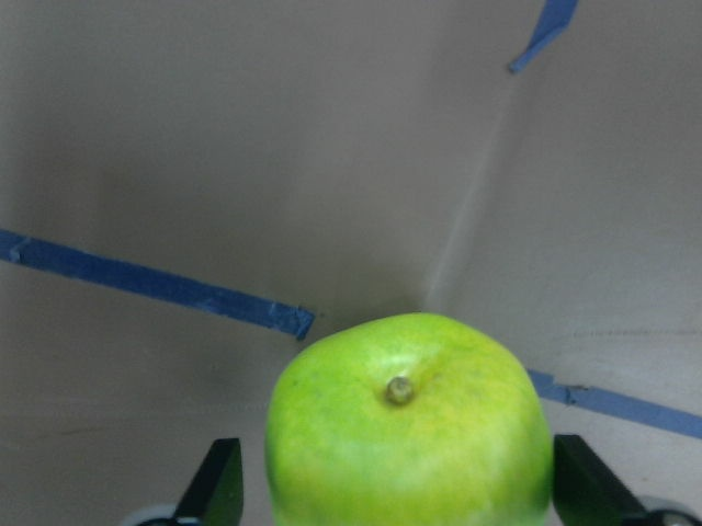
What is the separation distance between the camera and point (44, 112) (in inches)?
5.90

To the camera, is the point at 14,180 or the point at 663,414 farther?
the point at 663,414

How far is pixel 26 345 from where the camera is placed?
169 millimetres

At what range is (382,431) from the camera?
131 millimetres

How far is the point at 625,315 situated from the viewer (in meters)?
0.188

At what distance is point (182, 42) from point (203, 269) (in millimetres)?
69

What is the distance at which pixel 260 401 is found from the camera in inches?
7.24

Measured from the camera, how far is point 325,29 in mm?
151

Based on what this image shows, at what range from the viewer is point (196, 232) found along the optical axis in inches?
6.47

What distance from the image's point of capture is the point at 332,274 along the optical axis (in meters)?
0.173

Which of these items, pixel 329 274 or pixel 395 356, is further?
pixel 329 274

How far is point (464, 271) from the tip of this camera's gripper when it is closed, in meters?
0.063

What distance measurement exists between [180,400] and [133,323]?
33 millimetres

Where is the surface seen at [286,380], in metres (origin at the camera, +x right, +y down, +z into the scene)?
(-0.020, 0.035, 0.152)

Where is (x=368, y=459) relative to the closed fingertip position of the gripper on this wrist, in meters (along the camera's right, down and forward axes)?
(-0.009, -0.009, -0.034)

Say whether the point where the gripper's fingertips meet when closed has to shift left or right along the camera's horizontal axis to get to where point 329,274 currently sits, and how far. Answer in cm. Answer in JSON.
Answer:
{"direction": "left", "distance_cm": 2.1}

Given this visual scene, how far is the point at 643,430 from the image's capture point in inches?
8.04

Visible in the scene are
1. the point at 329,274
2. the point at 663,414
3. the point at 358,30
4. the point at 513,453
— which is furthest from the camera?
the point at 663,414

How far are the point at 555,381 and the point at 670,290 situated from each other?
2.11 inches

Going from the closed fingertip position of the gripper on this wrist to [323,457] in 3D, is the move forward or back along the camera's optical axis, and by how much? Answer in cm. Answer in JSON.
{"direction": "back", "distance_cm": 3.1}

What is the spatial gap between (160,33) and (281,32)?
1.37 inches

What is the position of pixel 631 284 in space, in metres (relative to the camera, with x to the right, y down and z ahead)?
(0.101, 0.007, 0.185)

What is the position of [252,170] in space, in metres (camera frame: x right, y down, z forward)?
(-0.032, -0.030, 0.161)

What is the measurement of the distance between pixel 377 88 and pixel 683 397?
0.170 metres

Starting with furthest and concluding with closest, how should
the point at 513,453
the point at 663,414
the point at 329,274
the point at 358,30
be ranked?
the point at 663,414 → the point at 329,274 → the point at 358,30 → the point at 513,453

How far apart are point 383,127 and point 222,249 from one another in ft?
0.214
